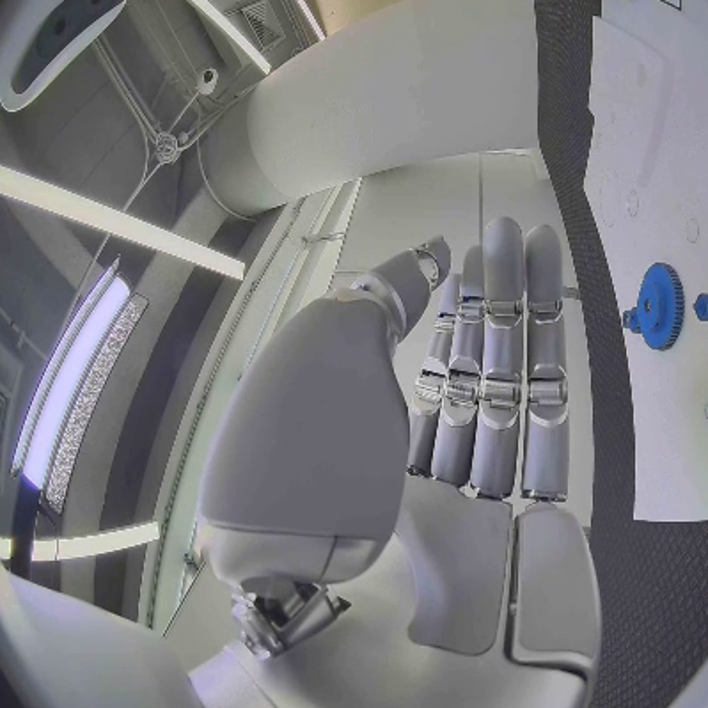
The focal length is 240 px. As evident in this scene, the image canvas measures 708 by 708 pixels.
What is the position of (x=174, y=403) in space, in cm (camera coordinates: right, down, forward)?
(-122.9, 28.1, 141.8)

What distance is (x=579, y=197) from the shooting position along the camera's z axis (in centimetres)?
27.1

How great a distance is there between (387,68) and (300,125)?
1.775 ft

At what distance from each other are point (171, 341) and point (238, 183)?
39.51 inches

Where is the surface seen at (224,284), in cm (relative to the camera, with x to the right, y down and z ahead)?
(-95.3, -38.8, 161.9)

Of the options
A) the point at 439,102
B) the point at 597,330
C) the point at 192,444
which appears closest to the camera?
the point at 597,330

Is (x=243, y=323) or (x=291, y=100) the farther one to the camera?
(x=243, y=323)

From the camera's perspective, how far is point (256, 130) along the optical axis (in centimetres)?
116.6

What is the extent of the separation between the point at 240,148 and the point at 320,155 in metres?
0.582

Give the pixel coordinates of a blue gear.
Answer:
(657,304)

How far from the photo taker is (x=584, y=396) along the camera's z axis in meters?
0.711

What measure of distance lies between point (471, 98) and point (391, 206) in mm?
774

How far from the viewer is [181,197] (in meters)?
1.530

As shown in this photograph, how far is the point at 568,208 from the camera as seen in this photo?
1.095ft

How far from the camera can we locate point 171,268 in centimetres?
141.5

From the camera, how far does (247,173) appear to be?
137.3 cm

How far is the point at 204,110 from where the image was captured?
1341mm

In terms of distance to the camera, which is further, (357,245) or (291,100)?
(357,245)
